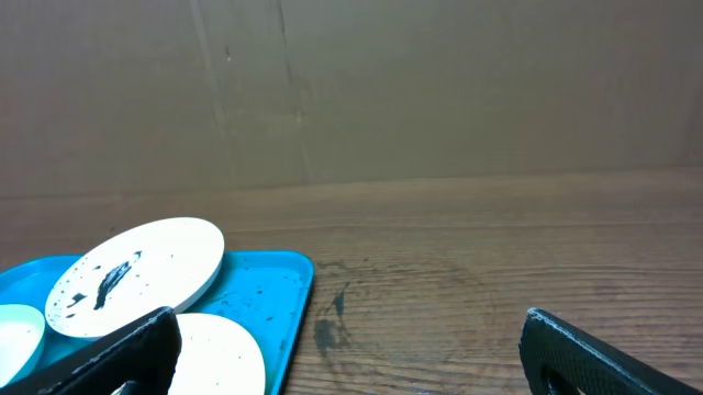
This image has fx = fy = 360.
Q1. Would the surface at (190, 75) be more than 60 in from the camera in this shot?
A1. no

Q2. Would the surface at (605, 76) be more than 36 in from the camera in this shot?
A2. no

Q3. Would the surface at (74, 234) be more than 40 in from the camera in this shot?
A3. no

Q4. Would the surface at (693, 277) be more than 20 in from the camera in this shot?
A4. no

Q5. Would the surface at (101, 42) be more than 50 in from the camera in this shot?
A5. no

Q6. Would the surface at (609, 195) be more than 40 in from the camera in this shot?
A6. no

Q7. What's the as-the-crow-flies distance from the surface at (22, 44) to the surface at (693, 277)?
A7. 39.1 in

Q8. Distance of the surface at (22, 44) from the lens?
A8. 24.0 in

